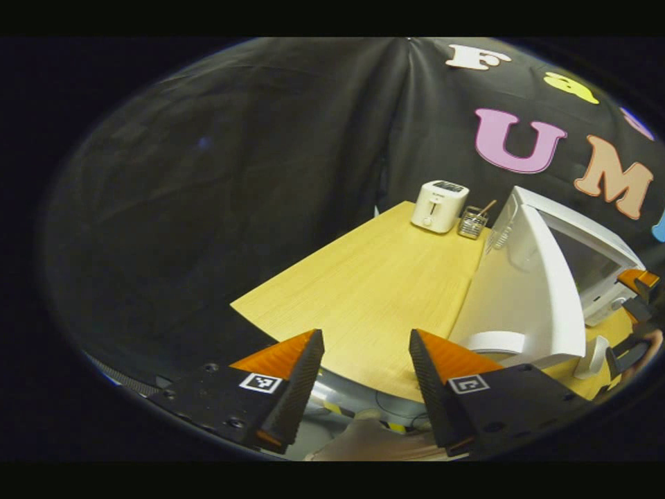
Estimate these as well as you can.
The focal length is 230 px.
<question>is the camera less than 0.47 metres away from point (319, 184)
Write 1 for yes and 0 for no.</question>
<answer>0</answer>
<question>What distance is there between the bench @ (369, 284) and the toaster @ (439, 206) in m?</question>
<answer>0.336</answer>
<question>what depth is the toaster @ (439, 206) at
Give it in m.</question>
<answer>0.559</answer>
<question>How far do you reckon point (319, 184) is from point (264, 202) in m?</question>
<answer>0.191</answer>
